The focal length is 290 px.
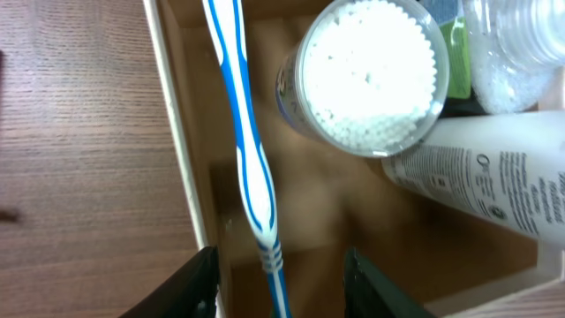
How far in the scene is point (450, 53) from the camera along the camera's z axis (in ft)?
0.420

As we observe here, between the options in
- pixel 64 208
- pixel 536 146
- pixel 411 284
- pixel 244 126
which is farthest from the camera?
pixel 64 208

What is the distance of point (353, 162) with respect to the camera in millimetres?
232

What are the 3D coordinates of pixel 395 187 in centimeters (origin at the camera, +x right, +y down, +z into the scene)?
(9.4, 2.4, 24.1)

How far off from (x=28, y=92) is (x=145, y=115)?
7.3 centimetres

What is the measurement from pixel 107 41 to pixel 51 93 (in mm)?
51

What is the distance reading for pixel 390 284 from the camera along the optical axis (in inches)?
2.65

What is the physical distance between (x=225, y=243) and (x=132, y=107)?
4.73 inches

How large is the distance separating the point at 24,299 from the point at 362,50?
273mm

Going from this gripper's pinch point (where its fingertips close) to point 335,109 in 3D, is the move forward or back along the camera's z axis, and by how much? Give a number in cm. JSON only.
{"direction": "forward", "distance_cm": 2.5}

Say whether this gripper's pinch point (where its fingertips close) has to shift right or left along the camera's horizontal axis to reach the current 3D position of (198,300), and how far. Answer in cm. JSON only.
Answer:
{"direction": "left", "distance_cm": 2.1}

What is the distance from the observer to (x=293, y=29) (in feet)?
0.688

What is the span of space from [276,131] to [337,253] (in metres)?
0.106

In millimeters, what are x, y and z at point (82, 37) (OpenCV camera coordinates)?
(-134, -81, 189)

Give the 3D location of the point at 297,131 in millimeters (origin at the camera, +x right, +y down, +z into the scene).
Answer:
(10, -20, 204)

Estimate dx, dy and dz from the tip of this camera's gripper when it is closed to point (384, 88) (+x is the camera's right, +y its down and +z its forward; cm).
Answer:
(4.3, -6.4, 2.5)

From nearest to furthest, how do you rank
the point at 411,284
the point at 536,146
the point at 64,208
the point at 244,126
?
the point at 244,126 → the point at 536,146 → the point at 411,284 → the point at 64,208

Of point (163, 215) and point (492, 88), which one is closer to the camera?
point (492, 88)

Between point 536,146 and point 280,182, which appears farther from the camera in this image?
point 280,182

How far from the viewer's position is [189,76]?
19.9 cm

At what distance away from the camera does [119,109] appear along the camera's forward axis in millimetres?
198

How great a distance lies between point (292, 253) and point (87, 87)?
0.191 meters

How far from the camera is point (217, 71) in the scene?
0.205 meters

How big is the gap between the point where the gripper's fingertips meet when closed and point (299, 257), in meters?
0.136

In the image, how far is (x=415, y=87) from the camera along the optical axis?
0.400 ft

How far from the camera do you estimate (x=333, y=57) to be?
0.117 m

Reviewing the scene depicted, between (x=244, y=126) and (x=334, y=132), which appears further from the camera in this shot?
(x=334, y=132)
